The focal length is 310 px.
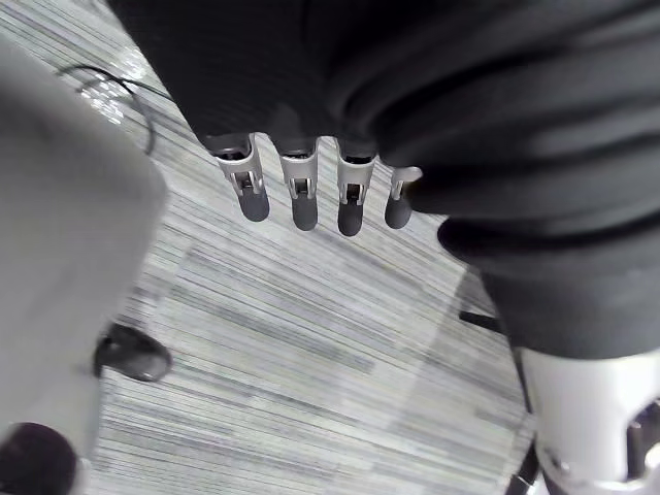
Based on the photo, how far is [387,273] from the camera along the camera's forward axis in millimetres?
686

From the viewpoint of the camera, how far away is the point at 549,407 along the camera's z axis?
0.198ft

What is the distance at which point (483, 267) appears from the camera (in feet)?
0.197

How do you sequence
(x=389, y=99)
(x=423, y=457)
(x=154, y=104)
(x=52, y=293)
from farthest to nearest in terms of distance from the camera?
1. (x=423, y=457)
2. (x=154, y=104)
3. (x=52, y=293)
4. (x=389, y=99)

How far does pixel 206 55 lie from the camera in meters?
0.067

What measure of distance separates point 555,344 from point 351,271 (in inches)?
23.63

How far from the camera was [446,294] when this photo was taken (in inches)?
29.48

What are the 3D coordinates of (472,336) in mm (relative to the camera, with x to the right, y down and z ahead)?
(336, 196, 794)

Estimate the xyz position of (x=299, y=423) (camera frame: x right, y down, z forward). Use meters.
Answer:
(-0.083, 0.341, 0.652)

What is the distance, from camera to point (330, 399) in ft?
2.202

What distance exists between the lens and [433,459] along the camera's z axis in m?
0.791

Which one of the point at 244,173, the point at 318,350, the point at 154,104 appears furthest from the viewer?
the point at 318,350

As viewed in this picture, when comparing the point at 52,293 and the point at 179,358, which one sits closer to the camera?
the point at 52,293

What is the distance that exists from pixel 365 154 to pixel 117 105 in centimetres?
54.0

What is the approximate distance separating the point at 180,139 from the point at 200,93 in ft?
1.702

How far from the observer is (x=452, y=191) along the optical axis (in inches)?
2.25

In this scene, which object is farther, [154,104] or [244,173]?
[154,104]

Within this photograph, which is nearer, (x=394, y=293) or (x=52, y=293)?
(x=52, y=293)

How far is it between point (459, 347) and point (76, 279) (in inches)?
30.55

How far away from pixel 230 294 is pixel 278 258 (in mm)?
110

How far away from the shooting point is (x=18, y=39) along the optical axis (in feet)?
1.421

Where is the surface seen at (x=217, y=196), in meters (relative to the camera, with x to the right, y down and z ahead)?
(-0.215, -0.109, 0.548)

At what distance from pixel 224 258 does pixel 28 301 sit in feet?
1.334
